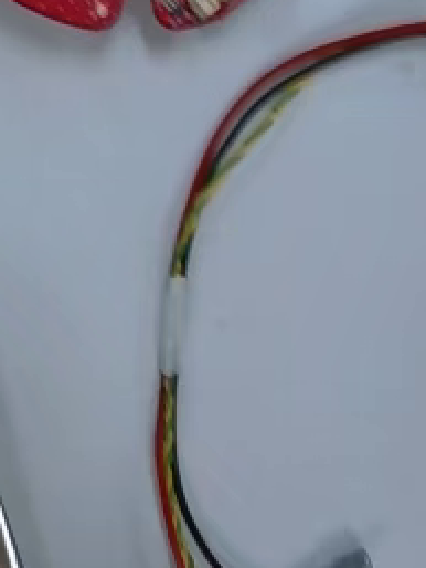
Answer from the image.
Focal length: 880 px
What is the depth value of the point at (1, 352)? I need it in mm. The range from the camera to the point at (1, 352) is 203 mm.
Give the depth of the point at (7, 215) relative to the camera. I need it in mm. The distance between the camera and the point at (7, 215) comes out to 192 mm.
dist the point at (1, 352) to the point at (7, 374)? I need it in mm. A string stretched from the point at (1, 352) to the point at (7, 374) would measure 6 mm.
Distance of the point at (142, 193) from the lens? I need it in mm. The distance between the lens and the point at (142, 193) is 193 mm.
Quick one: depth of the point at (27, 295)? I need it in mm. From the viewpoint of this photo, the point at (27, 295) is 199 mm away.
